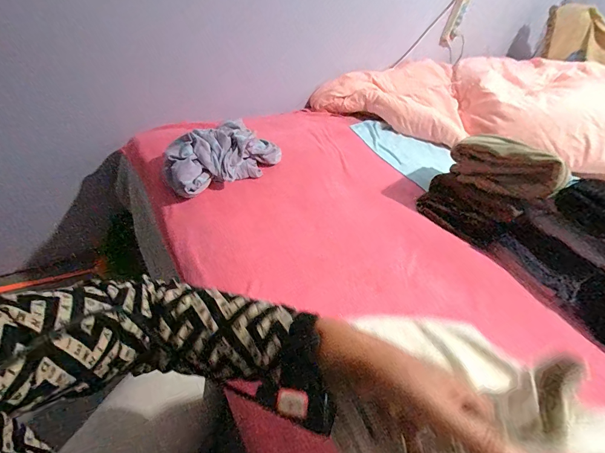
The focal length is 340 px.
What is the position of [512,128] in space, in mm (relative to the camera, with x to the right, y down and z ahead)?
(694, -329, 1216)

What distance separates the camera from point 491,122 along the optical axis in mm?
1238

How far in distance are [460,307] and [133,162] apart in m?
0.863

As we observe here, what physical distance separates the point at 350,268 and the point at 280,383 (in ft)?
1.344

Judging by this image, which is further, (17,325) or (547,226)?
(547,226)

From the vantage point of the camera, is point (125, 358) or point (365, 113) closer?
point (125, 358)

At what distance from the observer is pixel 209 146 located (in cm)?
78.1

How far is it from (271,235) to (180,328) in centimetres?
41.1

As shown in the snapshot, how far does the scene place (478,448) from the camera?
25.9cm

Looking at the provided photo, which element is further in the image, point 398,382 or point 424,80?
point 424,80

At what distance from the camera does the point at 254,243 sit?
2.262 ft

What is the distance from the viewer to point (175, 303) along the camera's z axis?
329 mm

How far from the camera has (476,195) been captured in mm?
865

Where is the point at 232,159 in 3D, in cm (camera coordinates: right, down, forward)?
(-17.1, -16.3, 81.1)

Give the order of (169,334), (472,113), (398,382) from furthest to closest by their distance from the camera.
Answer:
1. (472,113)
2. (169,334)
3. (398,382)

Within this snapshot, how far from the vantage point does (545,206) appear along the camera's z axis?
0.781 m

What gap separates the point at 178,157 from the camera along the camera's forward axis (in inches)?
29.05

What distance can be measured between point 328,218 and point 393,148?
1.816 ft

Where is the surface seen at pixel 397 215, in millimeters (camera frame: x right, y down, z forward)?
(239, -27, 897)

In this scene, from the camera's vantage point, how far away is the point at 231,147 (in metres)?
0.810

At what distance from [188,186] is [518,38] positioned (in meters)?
1.922

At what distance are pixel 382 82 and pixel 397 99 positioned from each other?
115 mm

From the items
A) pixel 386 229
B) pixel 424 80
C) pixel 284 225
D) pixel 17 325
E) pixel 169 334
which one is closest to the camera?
pixel 17 325
